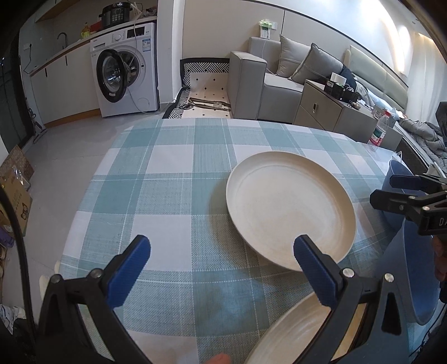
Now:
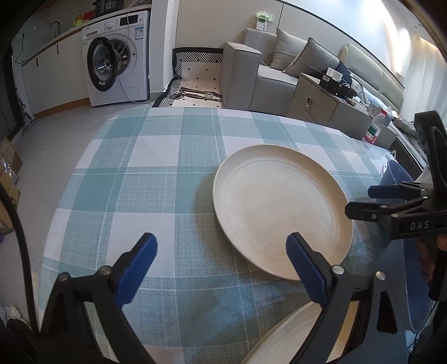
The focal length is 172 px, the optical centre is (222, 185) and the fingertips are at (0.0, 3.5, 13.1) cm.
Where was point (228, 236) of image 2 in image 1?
[241, 234]
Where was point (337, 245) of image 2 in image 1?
[341, 243]
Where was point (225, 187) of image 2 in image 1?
[237, 190]
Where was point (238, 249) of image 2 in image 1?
[249, 243]
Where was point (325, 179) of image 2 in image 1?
[330, 182]
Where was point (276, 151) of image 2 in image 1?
[283, 157]
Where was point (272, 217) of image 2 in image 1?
[281, 217]
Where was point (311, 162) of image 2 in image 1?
[316, 166]
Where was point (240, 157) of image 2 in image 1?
[250, 163]
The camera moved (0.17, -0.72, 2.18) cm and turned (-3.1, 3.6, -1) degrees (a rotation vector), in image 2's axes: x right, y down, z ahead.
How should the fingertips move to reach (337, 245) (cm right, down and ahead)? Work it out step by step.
Same point in image 1: (341, 243)
Lens distortion: too large to triangulate
Estimated depth ≈ 17.3 cm
Right of the camera ≈ 14.8 cm
Down from the camera ≈ 7.6 cm
From the fingertips = (right, down, depth) − fingertips = (14.8, 7.6, 17.3) − (0.0, 3.5, 13.1) = (14.8, 4.1, 4.2) cm
Between the fingers? no
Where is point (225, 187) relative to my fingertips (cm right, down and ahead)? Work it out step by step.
Same point in image 1: (237, 190)
Lens distortion: small
With the camera's turn undone = (237, 190) rotated by (3.1, -3.6, 1) degrees = (226, 181)
Shift in y = 181 − 187 = -6 px, too small to triangulate
Estimated depth ≈ 20.5 cm
Right of the camera = (x − centre x) × depth ÷ focal length = (225 − 222) × 20.5 ÷ 172 = 0.4 cm
Down from the camera = (y − centre y) × depth ÷ focal length = (187 − 185) × 20.5 ÷ 172 = 0.2 cm
From the fingertips = (right, down, depth) − fingertips = (0.4, 0.2, 20.5) − (0.0, 3.5, 13.1) = (0.4, -3.3, 7.4) cm
Between the fingers? no
